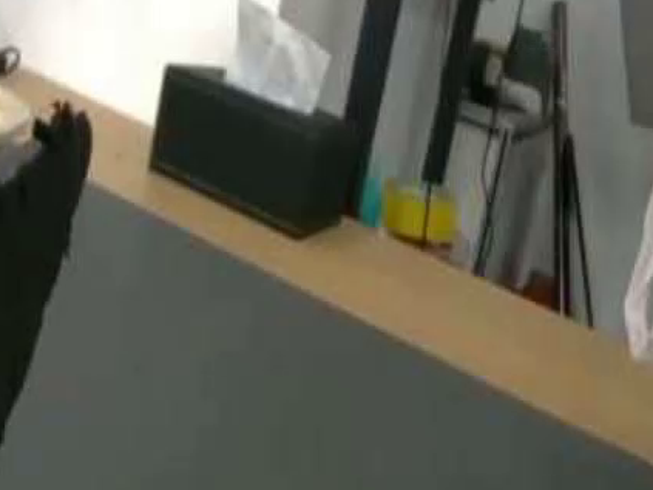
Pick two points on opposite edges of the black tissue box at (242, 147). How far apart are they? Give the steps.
True span ≈ 22.9 cm
Edges: (158, 113), (348, 190)
Span in pixels = √((348 − 158)² + (190 − 113)²) = 205 px
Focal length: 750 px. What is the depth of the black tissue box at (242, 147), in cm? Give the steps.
Distance = focal length × true span ÷ span in pixels = 750 × 22.9 ÷ 205 = 83.8 cm
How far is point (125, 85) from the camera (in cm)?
109.3
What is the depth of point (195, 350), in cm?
50.0
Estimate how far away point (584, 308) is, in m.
2.970
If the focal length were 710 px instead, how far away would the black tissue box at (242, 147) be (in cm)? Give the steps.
Distance = focal length × true span ÷ span in pixels = 710 × 22.9 ÷ 205 = 79.3 cm
